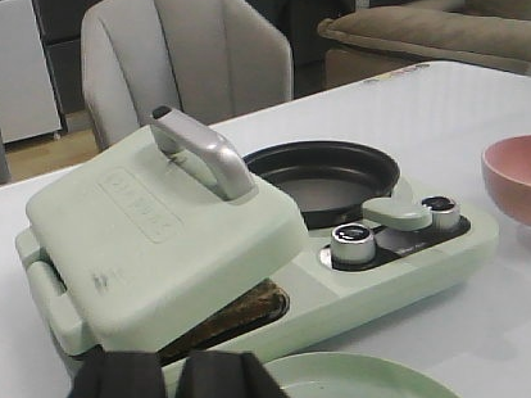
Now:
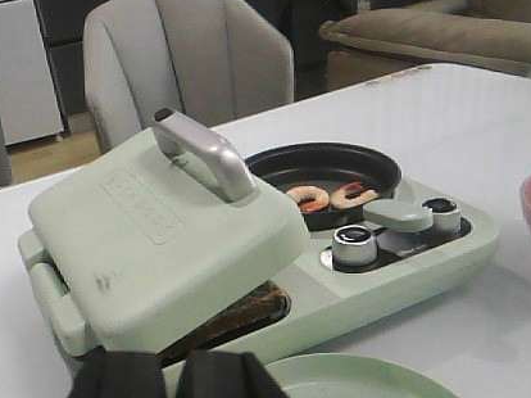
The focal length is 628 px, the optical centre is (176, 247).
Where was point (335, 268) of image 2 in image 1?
[334, 267]
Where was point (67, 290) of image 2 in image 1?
[64, 289]
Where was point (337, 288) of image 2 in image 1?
[336, 286]
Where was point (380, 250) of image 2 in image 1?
[379, 249]
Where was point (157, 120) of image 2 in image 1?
[154, 117]
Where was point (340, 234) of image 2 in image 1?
[339, 232]
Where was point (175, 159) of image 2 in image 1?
[173, 157]
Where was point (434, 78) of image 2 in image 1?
[432, 76]
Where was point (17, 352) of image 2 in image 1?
[14, 351]
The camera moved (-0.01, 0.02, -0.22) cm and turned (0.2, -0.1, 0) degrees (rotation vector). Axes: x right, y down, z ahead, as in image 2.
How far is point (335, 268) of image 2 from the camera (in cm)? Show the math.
Match in image 1: (334, 267)
Lens distortion: small
Without the rotation = (334, 267) rotated by (-0.2, 0.1, 0) degrees = (335, 269)
Parallax in y = 269 - 268 = 1 px, too small to triangulate
Estimated depth ~ 48.9 cm
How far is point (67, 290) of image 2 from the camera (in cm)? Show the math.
Match in image 1: (64, 289)
Lens distortion: small
Without the rotation = (64, 289) rotated by (-0.2, 0.1, 0) degrees = (65, 291)
Parallax in x = 65 - 67 = -2 px, too small to triangulate
Estimated depth ~ 49.0 cm
